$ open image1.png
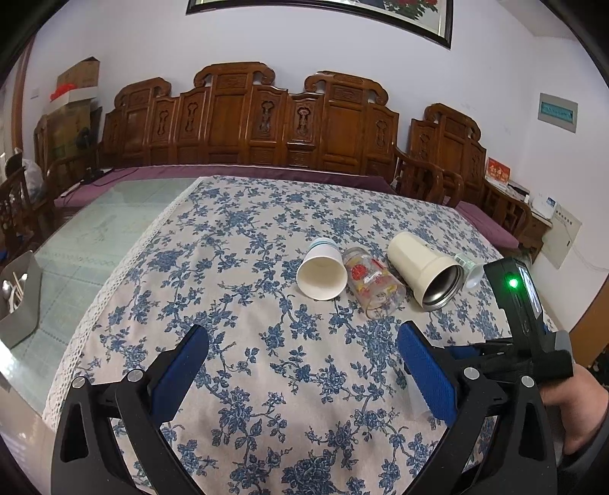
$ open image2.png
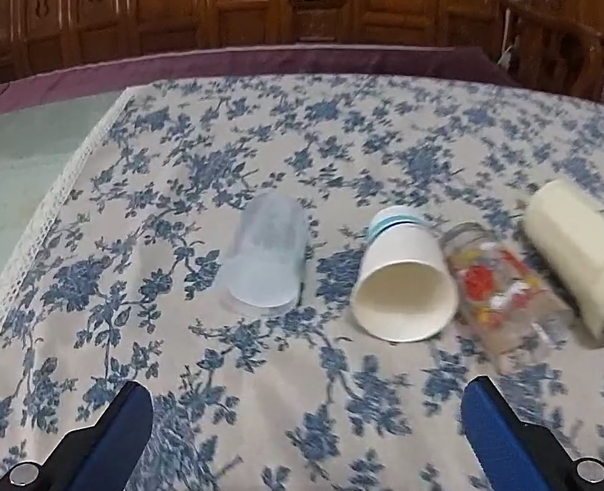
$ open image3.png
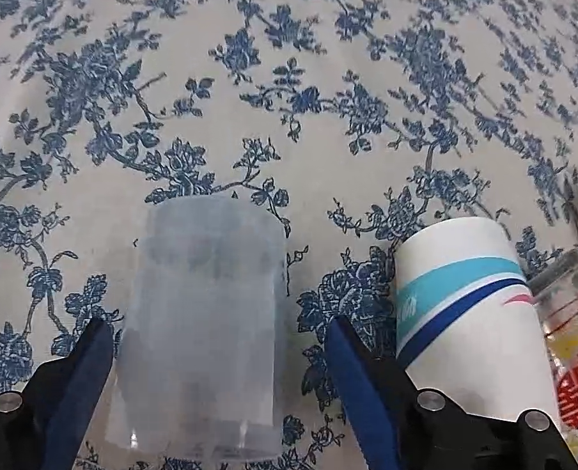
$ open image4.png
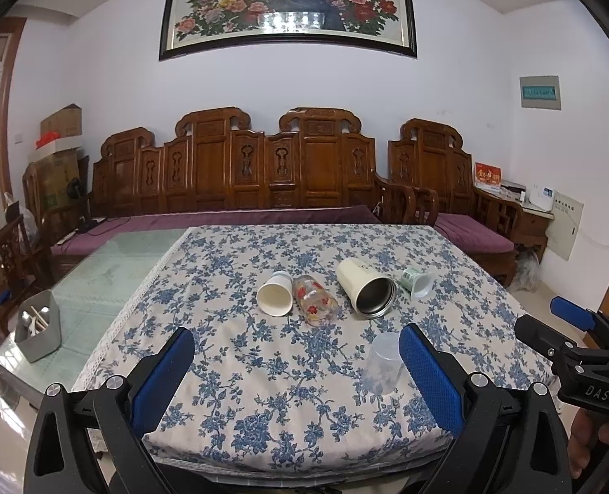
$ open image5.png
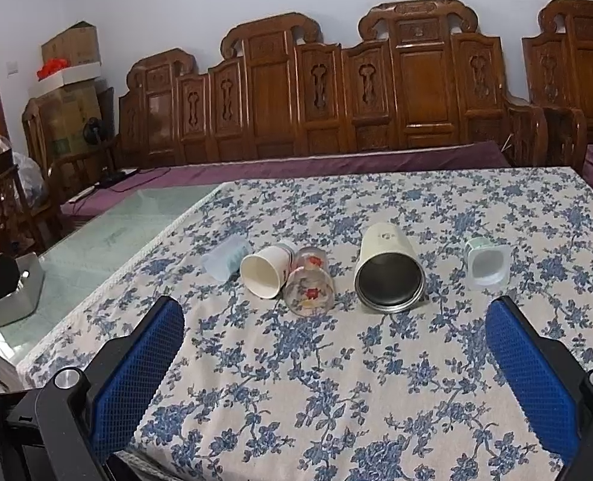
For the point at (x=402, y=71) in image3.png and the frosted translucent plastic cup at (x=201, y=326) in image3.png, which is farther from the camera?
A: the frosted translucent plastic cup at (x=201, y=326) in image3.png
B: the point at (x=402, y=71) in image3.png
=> B
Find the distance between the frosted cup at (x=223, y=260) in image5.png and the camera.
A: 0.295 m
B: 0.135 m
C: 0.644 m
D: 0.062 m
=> C
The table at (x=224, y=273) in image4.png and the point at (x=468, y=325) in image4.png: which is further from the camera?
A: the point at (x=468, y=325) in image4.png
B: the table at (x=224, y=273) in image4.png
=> B
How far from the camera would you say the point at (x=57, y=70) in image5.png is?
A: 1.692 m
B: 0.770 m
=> A
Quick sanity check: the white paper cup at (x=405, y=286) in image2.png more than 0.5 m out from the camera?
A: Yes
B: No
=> B
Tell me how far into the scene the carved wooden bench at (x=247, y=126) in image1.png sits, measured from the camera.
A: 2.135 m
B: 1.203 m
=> B
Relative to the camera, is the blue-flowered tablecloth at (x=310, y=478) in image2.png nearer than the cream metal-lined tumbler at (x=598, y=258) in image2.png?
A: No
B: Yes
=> B
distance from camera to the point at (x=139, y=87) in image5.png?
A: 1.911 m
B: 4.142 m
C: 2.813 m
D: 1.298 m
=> A
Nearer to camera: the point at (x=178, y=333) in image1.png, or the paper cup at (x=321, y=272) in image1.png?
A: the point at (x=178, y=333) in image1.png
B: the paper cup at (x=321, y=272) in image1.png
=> A
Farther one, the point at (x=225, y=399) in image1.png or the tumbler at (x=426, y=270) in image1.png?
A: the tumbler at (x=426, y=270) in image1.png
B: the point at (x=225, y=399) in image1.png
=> A
